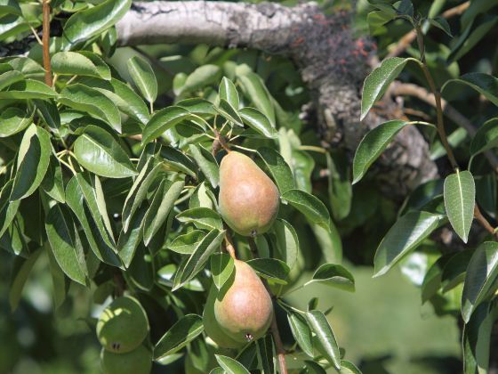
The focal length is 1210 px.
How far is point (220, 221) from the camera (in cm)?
106.0
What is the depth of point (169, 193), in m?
1.077
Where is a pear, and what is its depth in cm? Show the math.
Position in the image: (244, 305)
Edges: (243, 261), (244, 343)
Apparent size = sqrt((244 - 243)^2 + (343 - 261)^2) = 82 px
Actual size: about 6.9 cm
Depth = focal length * actual size / apparent size = 1210 * 6.9 / 82 = 101.8 cm
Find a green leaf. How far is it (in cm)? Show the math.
Position in the image: (91, 224)
Edges: (68, 182), (113, 265)
Apparent size = sqrt((113 - 68)^2 + (265 - 182)^2) = 94 px
Actual size: about 8.5 cm
Depth = focal length * actual size / apparent size = 1210 * 8.5 / 94 = 109.4 cm
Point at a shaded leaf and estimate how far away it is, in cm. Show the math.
Position in the image: (404, 239)
Edges: (373, 274), (431, 213)
Apparent size = sqrt((431 - 373)^2 + (274 - 213)^2) = 84 px
Actual size: about 7.9 cm
Depth = focal length * actual size / apparent size = 1210 * 7.9 / 84 = 113.8 cm
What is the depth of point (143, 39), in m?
1.329
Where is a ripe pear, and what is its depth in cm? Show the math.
Position in the image: (246, 195)
Edges: (232, 150), (259, 233)
Apparent size = sqrt((259 - 232)^2 + (233 - 150)^2) = 87 px
Actual size: about 7.4 cm
Depth = focal length * actual size / apparent size = 1210 * 7.4 / 87 = 102.9 cm
